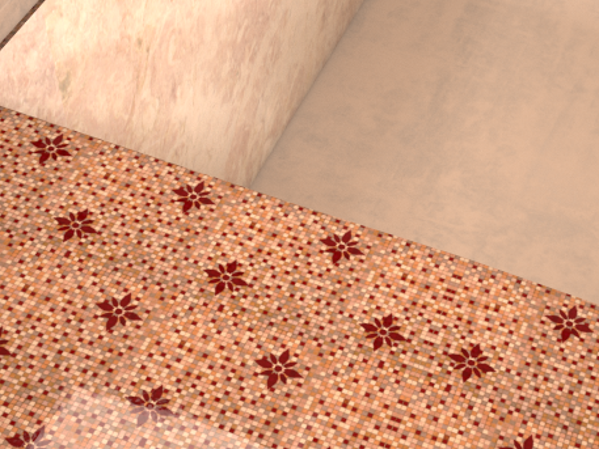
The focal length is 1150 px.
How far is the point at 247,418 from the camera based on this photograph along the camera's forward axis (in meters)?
3.59

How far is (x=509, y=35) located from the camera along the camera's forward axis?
30.1ft

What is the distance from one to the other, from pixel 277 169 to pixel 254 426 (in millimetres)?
4791

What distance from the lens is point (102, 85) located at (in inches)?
218

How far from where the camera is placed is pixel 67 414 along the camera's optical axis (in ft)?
11.8

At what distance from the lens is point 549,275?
302 inches

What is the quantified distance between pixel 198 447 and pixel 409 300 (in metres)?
0.87

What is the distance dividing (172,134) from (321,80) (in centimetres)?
254

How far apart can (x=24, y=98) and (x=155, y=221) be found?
1.15 m

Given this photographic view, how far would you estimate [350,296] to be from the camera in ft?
12.7

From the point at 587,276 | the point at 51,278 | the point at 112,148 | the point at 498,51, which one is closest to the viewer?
the point at 51,278

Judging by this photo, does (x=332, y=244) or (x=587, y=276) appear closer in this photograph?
(x=332, y=244)

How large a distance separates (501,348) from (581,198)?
4.60m

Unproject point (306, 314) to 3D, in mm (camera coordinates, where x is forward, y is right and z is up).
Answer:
(3836, 24, -300)

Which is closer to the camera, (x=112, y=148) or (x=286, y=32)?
(x=112, y=148)

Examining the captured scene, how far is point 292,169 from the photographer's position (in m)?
8.26

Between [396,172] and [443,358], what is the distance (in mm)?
4593

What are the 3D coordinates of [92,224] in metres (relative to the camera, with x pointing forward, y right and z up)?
(4.08, -0.71, 0.00)

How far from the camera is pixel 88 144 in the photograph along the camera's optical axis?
4.31 metres

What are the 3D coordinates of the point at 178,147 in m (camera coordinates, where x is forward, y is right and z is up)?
(6.67, -0.68, 0.44)

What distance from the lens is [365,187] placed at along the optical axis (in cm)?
815

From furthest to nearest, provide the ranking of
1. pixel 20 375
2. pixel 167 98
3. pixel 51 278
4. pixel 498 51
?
1. pixel 498 51
2. pixel 167 98
3. pixel 51 278
4. pixel 20 375

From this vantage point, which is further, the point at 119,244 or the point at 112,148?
the point at 112,148
